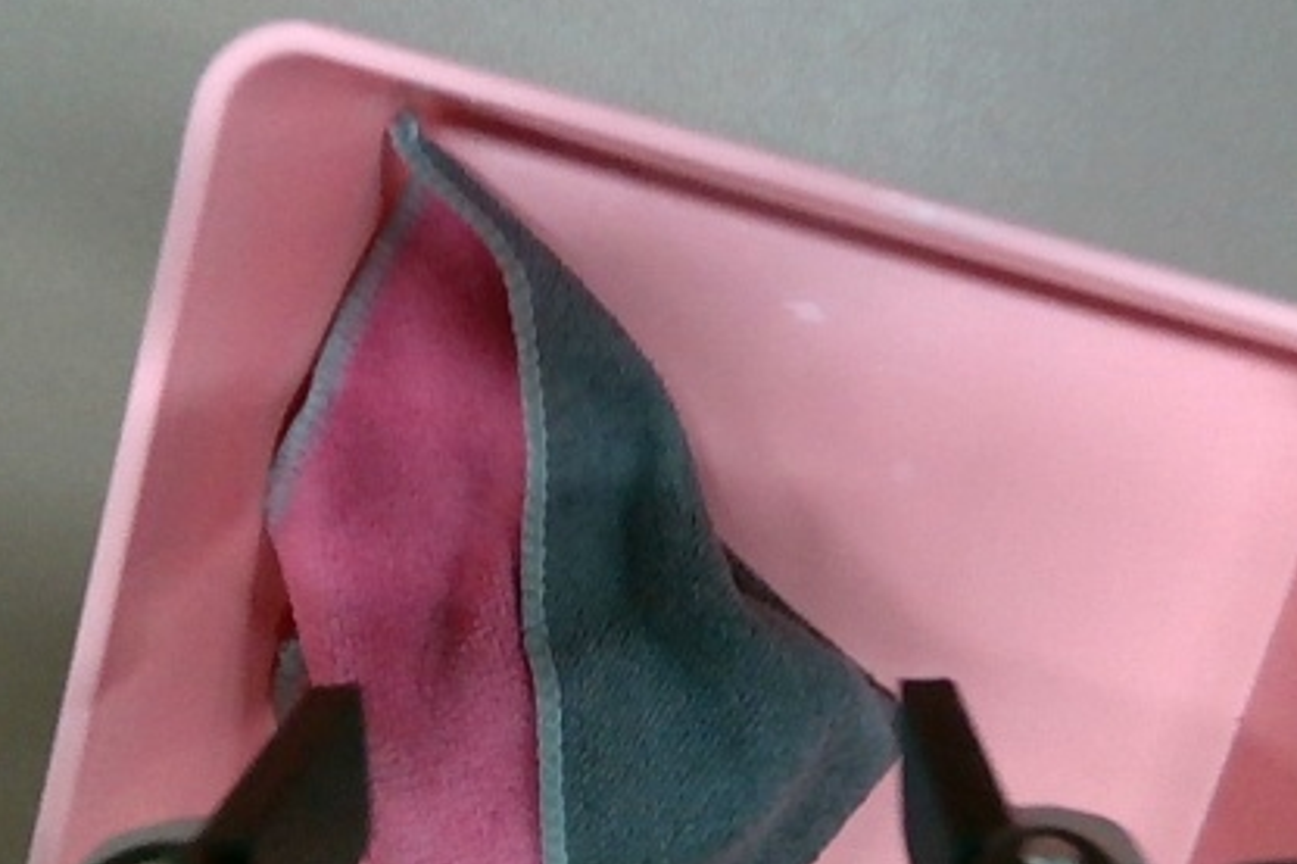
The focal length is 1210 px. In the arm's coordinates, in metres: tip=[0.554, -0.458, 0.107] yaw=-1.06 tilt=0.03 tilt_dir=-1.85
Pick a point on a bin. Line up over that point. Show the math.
Bin: pixel (182, 341)
Where the gripper would land: (648, 530)
Gap right in the picture ≈ -0.063 m
Gap up in the picture ≈ 0.050 m
Picture right, in the arm's axes = (cos(yaw), sin(yaw)) = (cos(-1.06), sin(-1.06)) = (0.489, -0.872)
Picture up, in the arm's axes = (-sin(yaw), cos(yaw)) = (0.872, 0.489)
Move = gap right * picture right + gap up * picture up = -0.063 * (0.489, -0.872) + 0.050 * (0.872, 0.489) = (0.013, 0.079) m
New position = tip + move = (0.554, -0.458) + (0.013, 0.079) = (0.567, -0.379) m
Length of the move = sqrt(0.013^2 + 0.079^2) = 0.080 m
Lined up already (within 0.02 m)? 0.080 >= 0.02, so no
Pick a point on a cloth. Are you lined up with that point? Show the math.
Cloth: pixel (556, 594)
Where the gripper would land: (648, 530)
Gap right in the picture ≈ -0.018 m
Gap up in the picture ≈ -0.009 m
Picture right, in the arm's axes = (cos(yaw), sin(yaw)) = (cos(-1.06), sin(-1.06)) = (0.489, -0.872)
Picture up, in the arm's axes = (-sin(yaw), cos(yaw)) = (0.872, 0.489)
Move = gap right * picture right + gap up * picture up = -0.018 * (0.489, -0.872) + (-0.009) * (0.872, 0.489) = (-0.017, 0.011) m
New position = tip + move = (0.554, -0.458) + (-0.017, 0.011) = (0.537, -0.447) m
Length of the move = sqrt((-0.017)^2 + 0.011^2) = 0.02025 m
Lined up (within 0.02 m)? 0.02025 >= 0.02, so no
